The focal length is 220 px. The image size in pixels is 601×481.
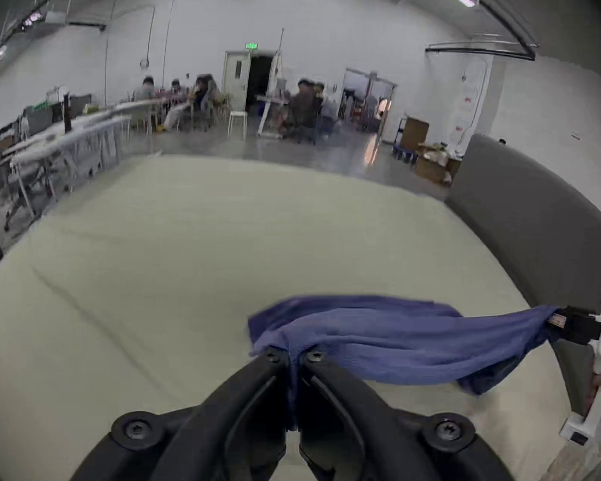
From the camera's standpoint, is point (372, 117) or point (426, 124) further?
point (372, 117)

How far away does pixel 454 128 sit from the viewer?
5.740 meters

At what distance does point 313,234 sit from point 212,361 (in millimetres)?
439

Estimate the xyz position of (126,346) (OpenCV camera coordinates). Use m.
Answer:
(-0.293, 0.179, 0.260)

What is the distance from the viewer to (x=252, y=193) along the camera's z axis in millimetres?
767

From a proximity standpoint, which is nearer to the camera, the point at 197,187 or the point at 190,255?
the point at 190,255

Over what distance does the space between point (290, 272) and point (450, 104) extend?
28.640 feet

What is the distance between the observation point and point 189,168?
891 millimetres

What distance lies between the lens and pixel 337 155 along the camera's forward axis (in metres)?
3.725

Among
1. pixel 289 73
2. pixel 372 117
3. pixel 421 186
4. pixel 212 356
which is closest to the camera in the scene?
pixel 212 356

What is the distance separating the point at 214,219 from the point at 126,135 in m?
4.768

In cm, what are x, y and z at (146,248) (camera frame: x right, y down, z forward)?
(-37.7, 1.9, 44.8)

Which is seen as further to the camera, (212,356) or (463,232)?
(463,232)

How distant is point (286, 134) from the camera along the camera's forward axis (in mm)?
3979

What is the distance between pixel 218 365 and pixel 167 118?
459.8 centimetres

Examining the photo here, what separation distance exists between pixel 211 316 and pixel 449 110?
29.147ft

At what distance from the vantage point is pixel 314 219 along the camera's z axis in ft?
2.294

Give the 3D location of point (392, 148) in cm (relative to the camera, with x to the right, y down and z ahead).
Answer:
(296.3, -295.8, 623.4)

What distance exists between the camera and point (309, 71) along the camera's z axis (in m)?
5.071

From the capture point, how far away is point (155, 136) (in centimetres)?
324.2

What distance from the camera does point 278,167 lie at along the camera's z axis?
1.057 meters

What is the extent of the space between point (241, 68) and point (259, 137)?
336.4cm

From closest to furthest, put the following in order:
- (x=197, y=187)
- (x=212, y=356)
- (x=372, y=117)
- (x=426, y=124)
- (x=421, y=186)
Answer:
(x=212, y=356)
(x=197, y=187)
(x=421, y=186)
(x=426, y=124)
(x=372, y=117)
